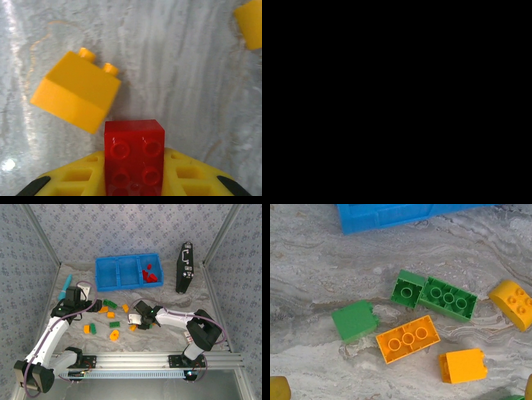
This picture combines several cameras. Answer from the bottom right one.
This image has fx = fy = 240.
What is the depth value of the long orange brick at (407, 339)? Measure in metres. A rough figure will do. That's 0.26 metres.
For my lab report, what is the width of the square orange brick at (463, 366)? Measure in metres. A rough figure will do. 0.03 metres or so.
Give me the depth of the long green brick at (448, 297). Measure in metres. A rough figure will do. It's roughly 0.28 metres from the lens.
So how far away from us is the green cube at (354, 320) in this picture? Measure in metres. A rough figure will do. Roughly 0.24 metres from the viewpoint.
